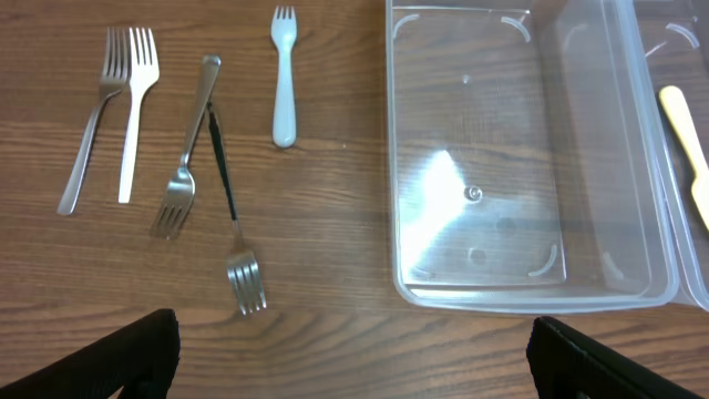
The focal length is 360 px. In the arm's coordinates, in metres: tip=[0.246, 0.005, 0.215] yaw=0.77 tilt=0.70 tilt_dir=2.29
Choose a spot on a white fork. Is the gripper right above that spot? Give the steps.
White fork: at (144, 53)
Spot straight below the gripper: (342, 301)
Offset right in the picture ≈ -0.202 m
Offset up in the picture ≈ 0.237 m
Picture right, in the arm's axes = (cos(yaw), sin(yaw)) = (cos(0.77), sin(0.77)) = (0.718, 0.696)
Picture up, in the arm's axes = (-sin(yaw), cos(yaw)) = (-0.696, 0.718)
Move = offset right * picture right + offset up * picture up = -0.202 * (0.718, 0.696) + 0.237 * (-0.696, 0.718) = (-0.310, 0.030) m
Goal = tip + move = (0.246, 0.005) + (-0.310, 0.030) = (-0.064, 0.035) m
Length of the move = sqrt((-0.310)^2 + 0.030^2) = 0.311 m
Lined up (within 0.02 m)? 0.311 >= 0.02, so no
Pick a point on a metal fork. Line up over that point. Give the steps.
Metal fork: at (114, 75)
Spot straight below the gripper: (342, 301)
Offset right in the picture ≈ -0.227 m
Offset up in the picture ≈ 0.211 m
Picture right, in the arm's axes = (cos(yaw), sin(yaw)) = (cos(0.77), sin(0.77)) = (0.718, 0.696)
Picture up, in the arm's axes = (-sin(yaw), cos(yaw)) = (-0.696, 0.718)
Move = offset right * picture right + offset up * picture up = -0.227 * (0.718, 0.696) + 0.211 * (-0.696, 0.718) = (-0.310, -0.006) m
Goal = tip + move = (0.246, 0.005) + (-0.310, -0.006) = (-0.064, -0.001) m
Length of the move = sqrt((-0.310)^2 + (-0.006)^2) = 0.310 m
Lined up before moving (within 0.02 m)? 0.310 >= 0.02, so no
